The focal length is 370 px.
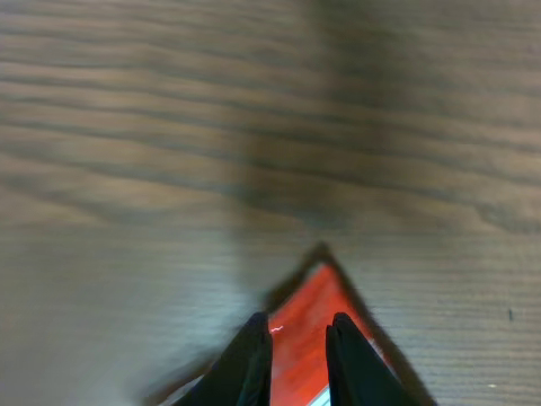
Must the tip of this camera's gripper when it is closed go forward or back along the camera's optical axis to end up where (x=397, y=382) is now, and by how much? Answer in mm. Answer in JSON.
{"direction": "back", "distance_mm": 36}

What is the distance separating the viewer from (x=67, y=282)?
0.169 meters

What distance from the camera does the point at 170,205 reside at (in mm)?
167

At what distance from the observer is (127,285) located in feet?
0.548

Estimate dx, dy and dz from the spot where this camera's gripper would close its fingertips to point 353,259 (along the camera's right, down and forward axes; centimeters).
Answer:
(3.1, -0.9, 6.4)

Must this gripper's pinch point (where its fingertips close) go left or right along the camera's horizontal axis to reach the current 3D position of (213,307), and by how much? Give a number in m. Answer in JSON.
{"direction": "left", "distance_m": 0.031}

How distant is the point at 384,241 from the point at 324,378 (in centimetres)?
6.5

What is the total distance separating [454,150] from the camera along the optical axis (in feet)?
0.517

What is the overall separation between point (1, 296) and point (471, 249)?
21.1 centimetres

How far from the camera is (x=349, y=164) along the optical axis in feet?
0.528

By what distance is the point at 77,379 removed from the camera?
16.7 centimetres

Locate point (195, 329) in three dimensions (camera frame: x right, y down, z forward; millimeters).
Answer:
(-33, 56, 164)

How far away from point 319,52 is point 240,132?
0.051 m

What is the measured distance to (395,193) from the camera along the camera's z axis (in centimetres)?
15.9

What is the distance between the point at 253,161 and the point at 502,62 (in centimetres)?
12.1

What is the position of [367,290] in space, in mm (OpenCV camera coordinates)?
(43, 38, 158)

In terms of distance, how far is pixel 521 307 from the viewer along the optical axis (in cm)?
15.3

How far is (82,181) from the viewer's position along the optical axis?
17.0 cm

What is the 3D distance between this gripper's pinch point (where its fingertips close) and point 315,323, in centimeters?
6.9

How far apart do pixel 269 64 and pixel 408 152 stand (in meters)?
0.074

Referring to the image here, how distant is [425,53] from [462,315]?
0.118 metres

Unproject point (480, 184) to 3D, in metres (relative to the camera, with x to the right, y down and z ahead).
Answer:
(0.094, -0.008, 0.156)
